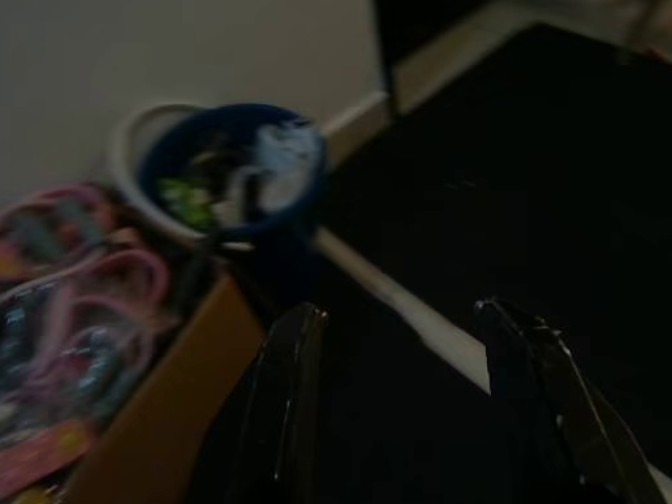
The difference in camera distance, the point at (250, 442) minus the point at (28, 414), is -55.2 centimeters.
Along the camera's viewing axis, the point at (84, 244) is 72.6 centimeters out.
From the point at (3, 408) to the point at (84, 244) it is 21.6 centimeters.
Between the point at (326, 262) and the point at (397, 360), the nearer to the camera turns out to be the point at (397, 360).
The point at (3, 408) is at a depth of 63.4 centimeters.
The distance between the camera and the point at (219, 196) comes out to 86.5 centimeters.
